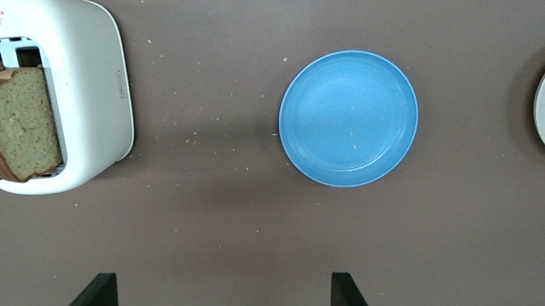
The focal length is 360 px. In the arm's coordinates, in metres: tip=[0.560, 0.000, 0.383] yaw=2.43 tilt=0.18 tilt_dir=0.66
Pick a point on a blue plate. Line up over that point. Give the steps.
Blue plate: pixel (348, 116)
Spot straight below the gripper: (250, 115)
Error right in the image ~ 0.145 m
Error up in the image ~ -0.003 m
Image right, in the arm's axes = (cos(yaw), sin(yaw)) = (cos(2.43), sin(2.43)) = (-0.757, 0.653)
Image up, in the arm's axes = (-sin(yaw), cos(yaw)) = (-0.653, -0.757)
Move = error right * image right + error up * image up = 0.145 * (-0.757, 0.653) + (-0.003) * (-0.653, -0.757) = (-0.108, 0.097) m
Goal = tip + move = (0.560, 0.000) + (-0.108, 0.097) = (0.452, 0.097) m
Length of the move = sqrt((-0.108)**2 + 0.097**2) = 0.145 m
Already lined up (within 0.02 m)? 0.145 >= 0.02, so no
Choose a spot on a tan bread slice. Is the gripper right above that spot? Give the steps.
Tan bread slice: pixel (13, 116)
Spot straight below the gripper: (250, 115)
Error right in the image ~ -0.217 m
Error up in the image ~ 0.044 m
Image right, in the arm's axes = (cos(yaw), sin(yaw)) = (cos(2.43), sin(2.43)) = (-0.757, 0.653)
Image up, in the arm's axes = (-sin(yaw), cos(yaw)) = (-0.653, -0.757)
Move = error right * image right + error up * image up = -0.217 * (-0.757, 0.653) + 0.044 * (-0.653, -0.757) = (0.136, -0.175) m
Goal = tip + move = (0.560, 0.000) + (0.136, -0.175) = (0.696, -0.175) m
Length of the move = sqrt(0.136**2 + (-0.175)**2) = 0.222 m
Lined up (within 0.02 m)? 0.222 >= 0.02, so no
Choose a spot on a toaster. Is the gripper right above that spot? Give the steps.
Toaster: pixel (15, 26)
Spot straight below the gripper: (250, 115)
Error right in the image ~ -0.230 m
Error up in the image ~ 0.127 m
Image right, in the arm's axes = (cos(yaw), sin(yaw)) = (cos(2.43), sin(2.43)) = (-0.757, 0.653)
Image up, in the arm's axes = (-sin(yaw), cos(yaw)) = (-0.653, -0.757)
Move = error right * image right + error up * image up = -0.230 * (-0.757, 0.653) + 0.127 * (-0.653, -0.757) = (0.091, -0.246) m
Goal = tip + move = (0.560, 0.000) + (0.091, -0.246) = (0.651, -0.246) m
Length of the move = sqrt(0.091**2 + (-0.246)**2) = 0.262 m
Lined up (within 0.02 m)? 0.262 >= 0.02, so no
